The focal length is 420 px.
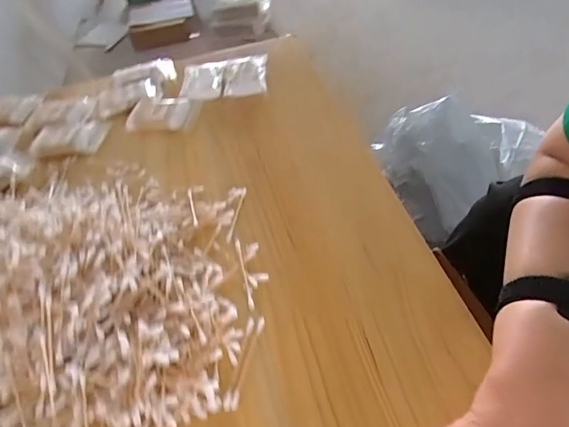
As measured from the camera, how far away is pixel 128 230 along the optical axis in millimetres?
391

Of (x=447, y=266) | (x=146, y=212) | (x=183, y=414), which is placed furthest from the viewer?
(x=447, y=266)

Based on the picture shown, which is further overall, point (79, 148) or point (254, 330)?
point (79, 148)

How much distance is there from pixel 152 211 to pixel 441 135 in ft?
2.133

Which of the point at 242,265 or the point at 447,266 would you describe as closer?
the point at 242,265

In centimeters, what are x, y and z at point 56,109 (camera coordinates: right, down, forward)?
(-31.8, -14.5, 60.7)

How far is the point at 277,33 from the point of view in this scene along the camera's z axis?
1853mm

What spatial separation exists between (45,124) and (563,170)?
0.616 meters

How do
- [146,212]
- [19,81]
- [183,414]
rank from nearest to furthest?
1. [183,414]
2. [146,212]
3. [19,81]

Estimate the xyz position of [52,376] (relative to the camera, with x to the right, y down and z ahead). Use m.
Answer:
(-0.170, 0.120, 0.318)

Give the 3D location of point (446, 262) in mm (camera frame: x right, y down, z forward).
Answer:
(201, 61, 518)

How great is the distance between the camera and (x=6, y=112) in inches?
24.81

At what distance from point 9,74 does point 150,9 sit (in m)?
0.702

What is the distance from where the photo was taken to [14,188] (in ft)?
1.620

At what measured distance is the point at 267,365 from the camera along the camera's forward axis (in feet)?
1.119

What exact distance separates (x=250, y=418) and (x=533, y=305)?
8.52 inches

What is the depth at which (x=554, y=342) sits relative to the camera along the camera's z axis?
0.253m

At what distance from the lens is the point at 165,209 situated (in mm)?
450

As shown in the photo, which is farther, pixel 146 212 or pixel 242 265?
pixel 146 212

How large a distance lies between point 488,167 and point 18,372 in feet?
2.896

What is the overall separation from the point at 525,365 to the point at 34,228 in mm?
391

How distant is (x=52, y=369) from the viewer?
32.0 centimetres

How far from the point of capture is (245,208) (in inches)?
17.99
